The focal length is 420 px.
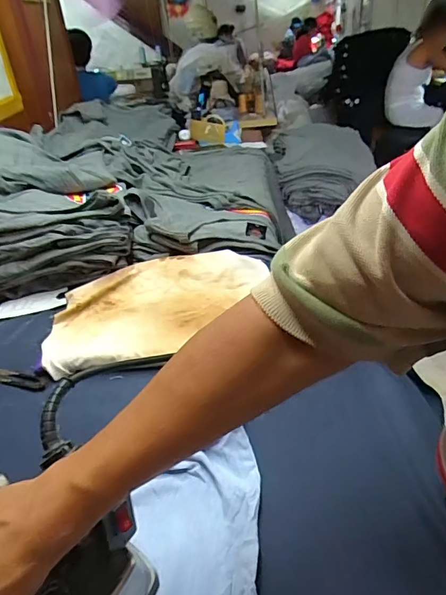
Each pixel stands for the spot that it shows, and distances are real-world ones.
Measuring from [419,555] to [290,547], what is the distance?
12.0 centimetres

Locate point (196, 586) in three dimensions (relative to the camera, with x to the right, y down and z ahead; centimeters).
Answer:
(-2.3, 24.9, 36.6)

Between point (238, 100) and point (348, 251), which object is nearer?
point (348, 251)

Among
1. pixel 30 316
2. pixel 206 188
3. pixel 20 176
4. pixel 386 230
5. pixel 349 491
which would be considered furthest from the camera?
pixel 206 188

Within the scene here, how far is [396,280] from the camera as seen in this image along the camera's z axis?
23.1 centimetres

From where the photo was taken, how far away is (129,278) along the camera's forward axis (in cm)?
75.4

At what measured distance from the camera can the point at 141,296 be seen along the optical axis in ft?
2.385

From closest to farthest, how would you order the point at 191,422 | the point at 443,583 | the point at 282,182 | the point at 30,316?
the point at 191,422
the point at 443,583
the point at 30,316
the point at 282,182

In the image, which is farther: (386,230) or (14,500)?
(14,500)

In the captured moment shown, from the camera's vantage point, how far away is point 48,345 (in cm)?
61.5

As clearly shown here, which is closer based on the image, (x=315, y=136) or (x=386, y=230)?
(x=386, y=230)

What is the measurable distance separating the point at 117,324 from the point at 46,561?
427 millimetres

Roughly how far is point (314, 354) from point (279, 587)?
234mm

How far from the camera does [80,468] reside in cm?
26.3

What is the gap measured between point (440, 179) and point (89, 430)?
462mm

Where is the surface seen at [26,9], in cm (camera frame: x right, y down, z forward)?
(-60.8, -88.8, 130.9)

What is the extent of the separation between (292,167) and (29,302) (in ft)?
3.430

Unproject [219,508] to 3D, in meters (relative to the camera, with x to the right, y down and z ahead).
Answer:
(-0.004, 0.208, 0.418)

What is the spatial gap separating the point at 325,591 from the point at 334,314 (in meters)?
0.272

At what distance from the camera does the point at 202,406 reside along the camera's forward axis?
26.7 centimetres

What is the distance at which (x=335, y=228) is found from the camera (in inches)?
9.90

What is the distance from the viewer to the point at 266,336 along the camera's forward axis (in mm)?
271

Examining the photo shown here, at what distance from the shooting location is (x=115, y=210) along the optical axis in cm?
76.7
